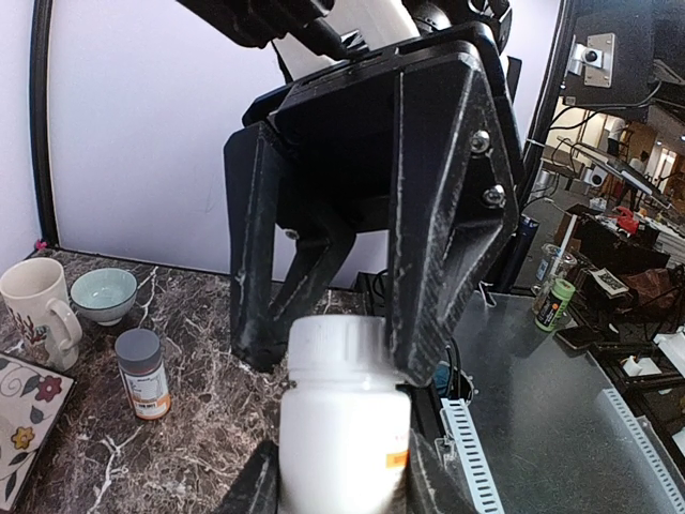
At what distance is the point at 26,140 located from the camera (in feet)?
1.79

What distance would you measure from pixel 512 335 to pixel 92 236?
925 mm

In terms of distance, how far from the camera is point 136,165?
25.26 inches

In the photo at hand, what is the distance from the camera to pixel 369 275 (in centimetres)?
78.0

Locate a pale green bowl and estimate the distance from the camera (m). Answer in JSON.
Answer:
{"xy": [103, 295], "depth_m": 0.513}

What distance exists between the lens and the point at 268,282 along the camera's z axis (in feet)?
0.36

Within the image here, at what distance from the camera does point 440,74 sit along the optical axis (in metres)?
0.08

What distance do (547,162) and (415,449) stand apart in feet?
2.50

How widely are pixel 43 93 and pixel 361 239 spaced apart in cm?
74.6

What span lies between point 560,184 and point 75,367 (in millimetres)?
952

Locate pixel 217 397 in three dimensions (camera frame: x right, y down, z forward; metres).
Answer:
(-0.150, 0.180, 0.437)

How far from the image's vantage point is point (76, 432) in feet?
1.08

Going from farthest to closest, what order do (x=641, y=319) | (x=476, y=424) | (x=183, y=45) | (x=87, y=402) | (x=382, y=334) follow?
1. (x=641, y=319)
2. (x=183, y=45)
3. (x=476, y=424)
4. (x=87, y=402)
5. (x=382, y=334)

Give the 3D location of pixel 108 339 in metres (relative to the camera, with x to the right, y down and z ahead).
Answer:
(-0.338, 0.122, 0.471)

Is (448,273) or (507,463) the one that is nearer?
(448,273)

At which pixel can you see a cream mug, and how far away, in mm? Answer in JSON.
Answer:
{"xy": [37, 311], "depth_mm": 332}

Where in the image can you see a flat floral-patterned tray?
[27, 411]

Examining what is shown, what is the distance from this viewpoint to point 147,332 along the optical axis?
36.7cm

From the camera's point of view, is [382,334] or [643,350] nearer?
[382,334]

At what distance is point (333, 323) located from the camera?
0.08 metres
